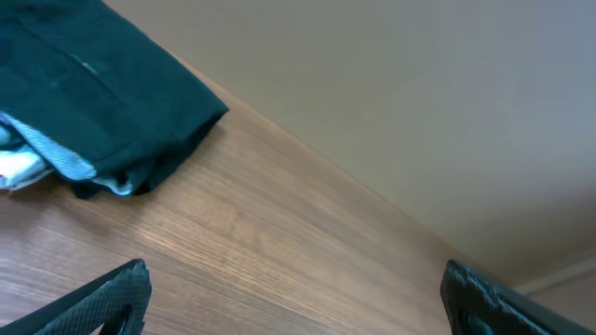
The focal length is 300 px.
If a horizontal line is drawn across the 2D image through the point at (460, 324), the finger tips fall above it.
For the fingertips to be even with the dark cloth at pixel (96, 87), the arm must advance 21.4 centimetres.
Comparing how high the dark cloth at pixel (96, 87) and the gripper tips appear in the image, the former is higher.
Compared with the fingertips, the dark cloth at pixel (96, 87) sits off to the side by 18.9 centimetres to the left.
